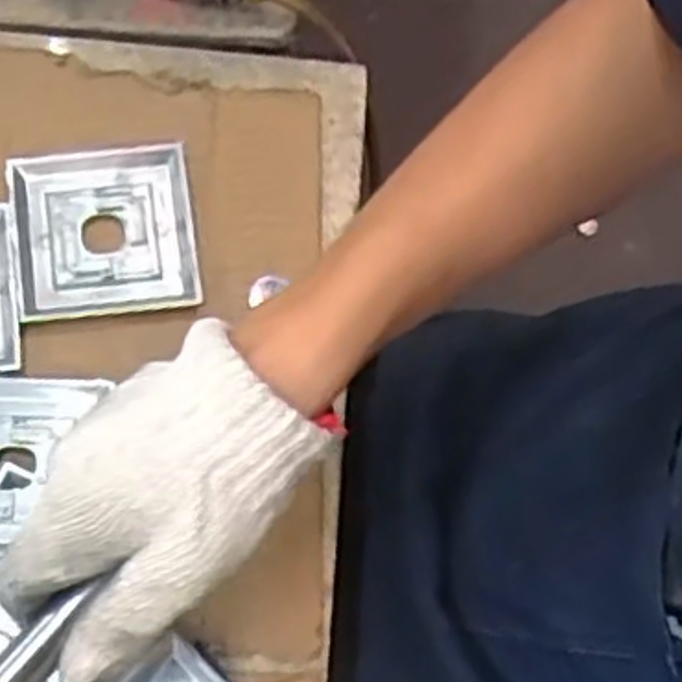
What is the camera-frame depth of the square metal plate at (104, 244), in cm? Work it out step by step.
Opposite edges: (16, 243), (194, 224)
Actual size across the line of sight ≈ 8.9 cm
Apparent size = √((194 − 16)² + (243 − 224)²) = 179 px
Focal length ≈ 1060 px
Distance from the camera = focal length × actual size ÷ apparent size = 1060 × 8.9 ÷ 179 = 52.7 cm
